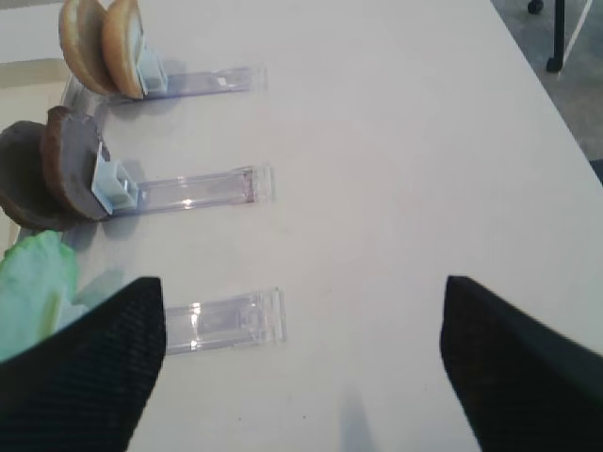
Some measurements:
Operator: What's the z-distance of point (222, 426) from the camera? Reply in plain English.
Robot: 11.4 inches.
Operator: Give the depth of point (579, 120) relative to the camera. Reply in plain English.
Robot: That's 60.3 inches.
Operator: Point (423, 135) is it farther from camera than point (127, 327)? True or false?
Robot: true
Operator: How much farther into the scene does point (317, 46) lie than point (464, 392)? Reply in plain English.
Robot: My estimate is 16.2 inches.
